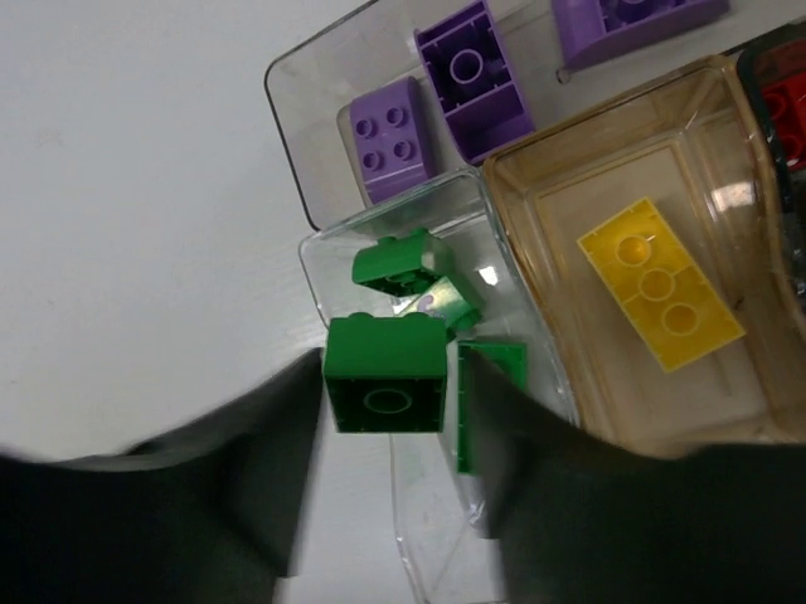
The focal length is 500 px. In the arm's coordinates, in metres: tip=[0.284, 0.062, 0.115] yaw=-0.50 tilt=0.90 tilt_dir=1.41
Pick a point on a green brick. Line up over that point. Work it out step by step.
Green brick: at (508, 355)
Going straight down, the gripper lands at: (394, 361)
Gap right in the image ≈ 0.016 m
Gap up in the image ≈ -0.010 m
Image right, in the arm's axes = (cos(yaw), sin(yaw)) = (cos(-0.50), sin(-0.50)) = (0.878, -0.479)
Image up, in the arm's axes = (-sin(yaw), cos(yaw)) = (0.479, 0.878)
Move = gap right · image right + gap up · image up = 0.016 · (0.878, -0.479) + (-0.010) · (0.479, 0.878) = (0.009, -0.016) m
Target = tip + move = (0.284, 0.062) + (0.009, -0.016) = (0.293, 0.046) m
Length of the move = √(0.009² + (-0.016)²) = 0.018 m
Already lined up (within 0.02 m)? 0.018 < 0.02, so yes
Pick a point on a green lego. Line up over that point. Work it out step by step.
Green lego: at (384, 371)
Going straight down, the gripper lands at: (394, 361)
Gap right in the image ≈ 0.005 m (measured in the arm's xy plane; from this camera angle, the point appears left of the landing spot)
Gap up in the image ≈ 0.001 m
Image right, in the arm's axes = (cos(yaw), sin(yaw)) = (cos(-0.50), sin(-0.50)) = (0.878, -0.479)
Image up, in the arm's axes = (-sin(yaw), cos(yaw)) = (0.479, 0.878)
Move = gap right · image right + gap up · image up = 0.005 · (0.878, -0.479) + 0.001 · (0.479, 0.878) = (0.005, -0.002) m
Target = tip + move = (0.284, 0.062) + (0.005, -0.002) = (0.289, 0.060) m
Length of the move = √(0.005² + (-0.002)²) = 0.005 m
Already lined up (within 0.02 m)? 0.005 < 0.02, so yes
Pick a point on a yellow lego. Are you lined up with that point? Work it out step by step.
Yellow lego: at (652, 277)
Going straight down, the gripper lands at: (394, 361)
Gap right in the image ≈ 0.073 m
Gap up in the image ≈ 0.026 m
Image right, in the arm's axes = (cos(yaw), sin(yaw)) = (cos(-0.50), sin(-0.50)) = (0.878, -0.479)
Image up, in the arm's axes = (-sin(yaw), cos(yaw)) = (0.479, 0.878)
Move = gap right · image right + gap up · image up = 0.073 · (0.878, -0.479) + 0.026 · (0.479, 0.878) = (0.077, -0.012) m
Target = tip + move = (0.284, 0.062) + (0.077, -0.012) = (0.361, 0.050) m
Length of the move = √(0.077² + (-0.012)²) = 0.078 m
Lined up (within 0.02 m)? 0.078 ≥ 0.02, so no
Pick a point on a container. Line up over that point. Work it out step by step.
Container: at (678, 144)
Going straight down, the gripper lands at: (394, 361)
Gap right in the image ≈ 0.084 m
Gap up in the image ≈ 0.082 m
Image right, in the arm's axes = (cos(yaw), sin(yaw)) = (cos(-0.50), sin(-0.50)) = (0.878, -0.479)
Image up, in the arm's axes = (-sin(yaw), cos(yaw)) = (0.479, 0.878)
Move = gap right · image right + gap up · image up = 0.084 · (0.878, -0.479) + 0.082 · (0.479, 0.878) = (0.113, 0.032) m
Target = tip + move = (0.284, 0.062) + (0.113, 0.032) = (0.397, 0.094) m
Length of the move = √(0.113² + 0.032²) = 0.117 m
Already lined up (within 0.02 m)? 0.117 ≥ 0.02, so no
